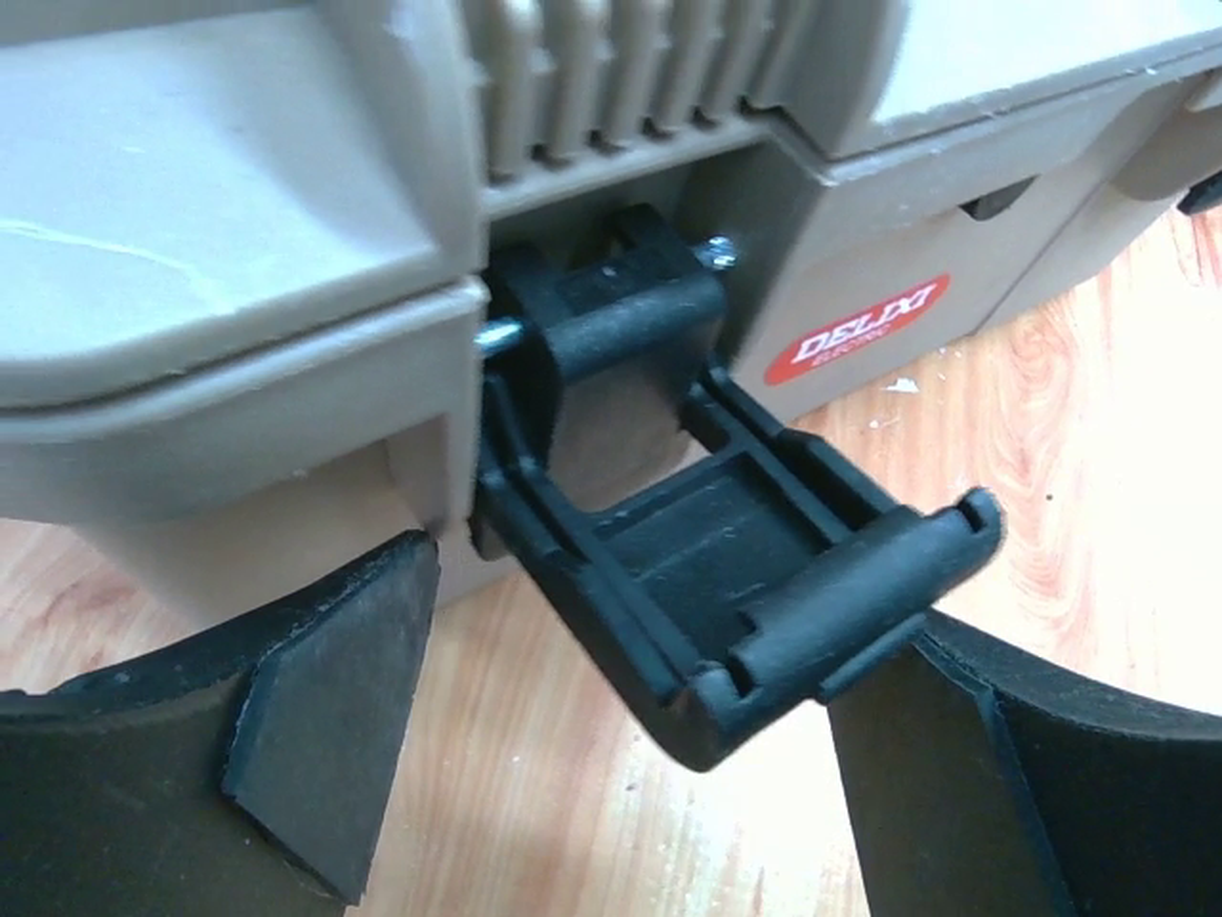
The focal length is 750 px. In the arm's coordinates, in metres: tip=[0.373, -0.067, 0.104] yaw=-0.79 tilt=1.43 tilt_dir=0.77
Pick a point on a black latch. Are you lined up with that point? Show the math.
Black latch: pixel (743, 556)
Going straight down, the gripper lands at: (581, 685)
Gap right in the picture ≈ 0.014 m
Gap up in the picture ≈ -0.018 m, after correcting for the viewing angle (in raw pixels, the point is above the landing spot)
Picture right, in the arm's axes = (cos(yaw), sin(yaw)) = (cos(-0.79), sin(-0.79)) = (0.704, -0.710)
Picture up, in the arm's axes = (-sin(yaw), cos(yaw)) = (0.710, 0.704)
Move = gap right × picture right + gap up × picture up = 0.014 × (0.704, -0.710) + (-0.018) × (0.710, 0.704) = (-0.003, -0.023) m
New position = tip + move = (0.373, -0.067) + (-0.003, -0.023) = (0.370, -0.090) m
Length of the move = √((-0.003)² + (-0.023)²) = 0.023 m
Lined up (within 0.02 m)? 0.023 ≥ 0.02, so no
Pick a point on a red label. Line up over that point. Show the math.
Red label: pixel (863, 325)
Going straight down, the gripper lands at: (581, 685)
Gap right in the picture ≈ 0.078 m
Gap up in the picture ≈ 0.099 m
Picture right, in the arm's axes = (cos(yaw), sin(yaw)) = (cos(-0.79), sin(-0.79)) = (0.704, -0.710)
Picture up, in the arm's axes = (-sin(yaw), cos(yaw)) = (0.710, 0.704)
Move = gap right × picture right + gap up × picture up = 0.078 × (0.704, -0.710) + 0.099 × (0.710, 0.704) = (0.125, 0.014) m
New position = tip + move = (0.373, -0.067) + (0.125, 0.014) = (0.498, -0.053) m
Length of the move = √(0.125² + 0.014²) = 0.126 m
Lined up before moving (within 0.02 m)? 0.126 ≥ 0.02, so no
